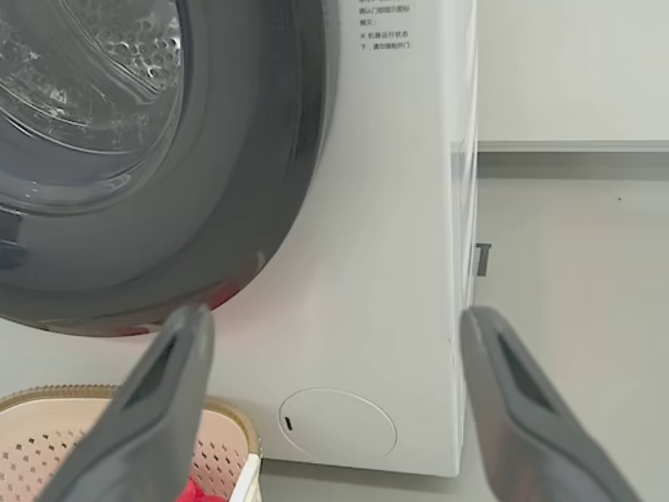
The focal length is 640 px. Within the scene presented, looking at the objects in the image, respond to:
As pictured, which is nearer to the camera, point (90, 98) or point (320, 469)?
point (90, 98)

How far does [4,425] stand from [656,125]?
0.987 metres

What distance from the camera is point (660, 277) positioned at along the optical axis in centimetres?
85.3

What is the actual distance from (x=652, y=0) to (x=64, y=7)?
2.652ft

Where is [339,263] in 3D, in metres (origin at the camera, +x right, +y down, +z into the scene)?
(0.003, 0.009, 0.472)

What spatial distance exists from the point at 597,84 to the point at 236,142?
766 millimetres

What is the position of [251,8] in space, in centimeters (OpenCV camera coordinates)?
(-4.6, -13.4, 35.8)

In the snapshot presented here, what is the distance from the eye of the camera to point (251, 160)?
0.405 meters

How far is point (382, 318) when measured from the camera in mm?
494

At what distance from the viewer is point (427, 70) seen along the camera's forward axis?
388 mm

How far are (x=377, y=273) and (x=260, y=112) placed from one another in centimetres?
15.2

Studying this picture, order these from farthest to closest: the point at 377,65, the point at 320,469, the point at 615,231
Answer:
the point at 615,231
the point at 320,469
the point at 377,65

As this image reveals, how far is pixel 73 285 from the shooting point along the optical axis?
489 millimetres

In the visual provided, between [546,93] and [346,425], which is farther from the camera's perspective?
[546,93]

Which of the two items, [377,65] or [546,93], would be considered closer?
[377,65]

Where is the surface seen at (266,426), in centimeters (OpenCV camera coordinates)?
(-6.6, 17.1, 59.4)

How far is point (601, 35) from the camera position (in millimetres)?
954

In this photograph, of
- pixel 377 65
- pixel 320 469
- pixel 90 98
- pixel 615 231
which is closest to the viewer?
pixel 377 65

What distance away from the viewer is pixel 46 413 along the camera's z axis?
58.0cm

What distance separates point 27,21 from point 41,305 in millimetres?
216

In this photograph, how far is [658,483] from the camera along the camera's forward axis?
58.2 cm

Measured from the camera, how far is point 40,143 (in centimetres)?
51.5

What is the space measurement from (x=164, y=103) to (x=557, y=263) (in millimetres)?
646
